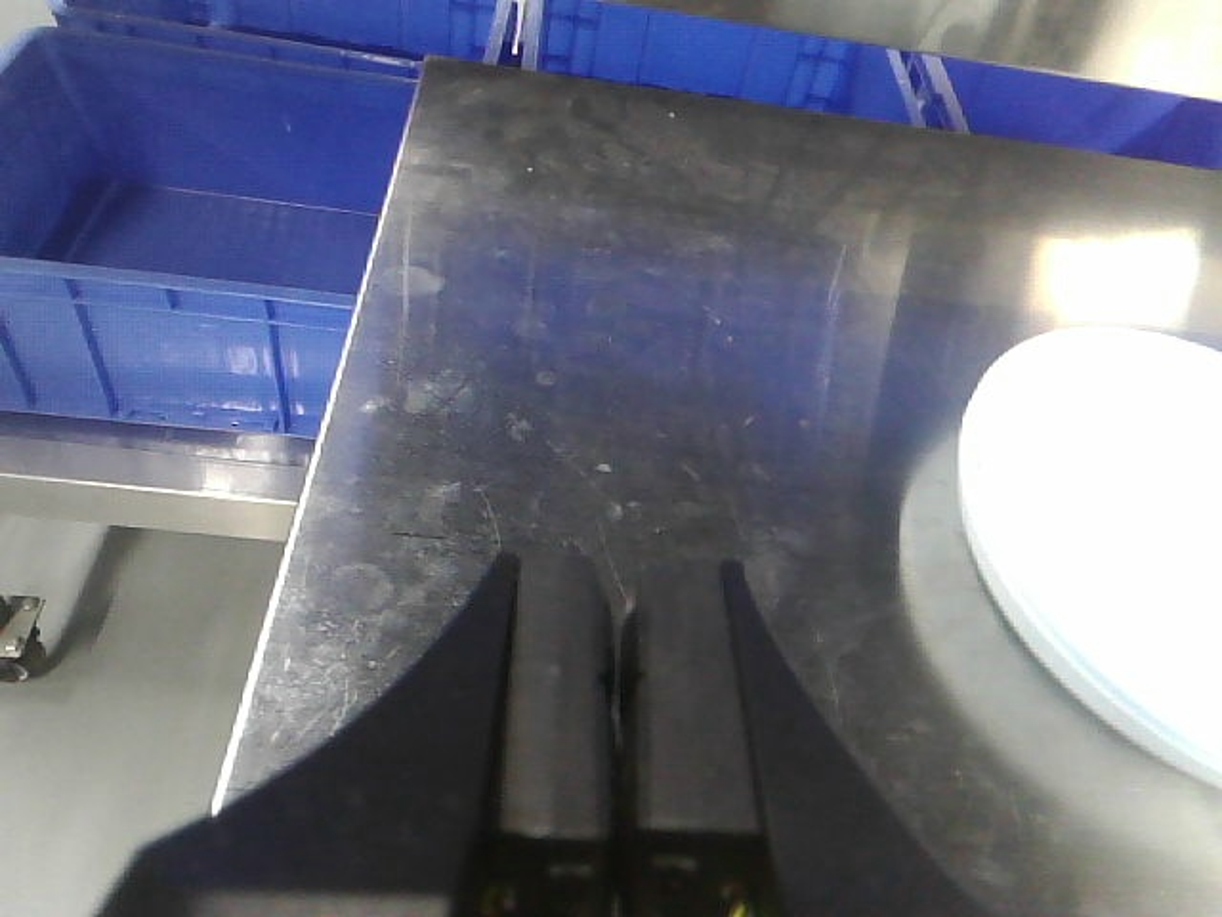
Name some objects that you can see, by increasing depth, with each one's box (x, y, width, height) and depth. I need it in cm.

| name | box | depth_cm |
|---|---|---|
| white plate | [959, 329, 263, 458] | 30.9 |
| blue plastic crate | [0, 29, 414, 407] | 95.1 |

